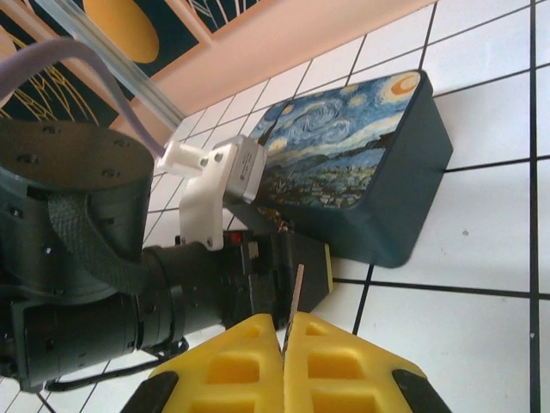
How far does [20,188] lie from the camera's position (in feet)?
0.360

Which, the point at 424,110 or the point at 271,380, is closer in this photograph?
the point at 271,380

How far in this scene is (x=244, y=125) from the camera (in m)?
0.579

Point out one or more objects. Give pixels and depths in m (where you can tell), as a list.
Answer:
- blue painting-print box [353,159]: 0.222 m
- key [296,298]
- white-tiled desk [480,284]: 0.203 m

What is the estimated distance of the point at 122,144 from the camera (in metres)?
0.148

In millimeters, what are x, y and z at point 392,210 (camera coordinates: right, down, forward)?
(75, 0, 215)

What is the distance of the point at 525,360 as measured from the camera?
0.555ft

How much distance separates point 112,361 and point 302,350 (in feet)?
1.320

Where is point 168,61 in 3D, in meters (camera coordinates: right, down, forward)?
(-0.240, -0.333, 0.757)

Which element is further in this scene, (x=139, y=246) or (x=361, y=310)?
(x=361, y=310)

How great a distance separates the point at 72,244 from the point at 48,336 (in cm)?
5.6

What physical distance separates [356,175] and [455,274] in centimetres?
9.1

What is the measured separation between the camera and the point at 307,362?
6.8 centimetres

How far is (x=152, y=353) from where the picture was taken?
192mm

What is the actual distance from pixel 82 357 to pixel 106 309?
23 millimetres

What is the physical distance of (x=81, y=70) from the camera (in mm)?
754

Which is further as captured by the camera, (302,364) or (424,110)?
(424,110)

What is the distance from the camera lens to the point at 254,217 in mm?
266
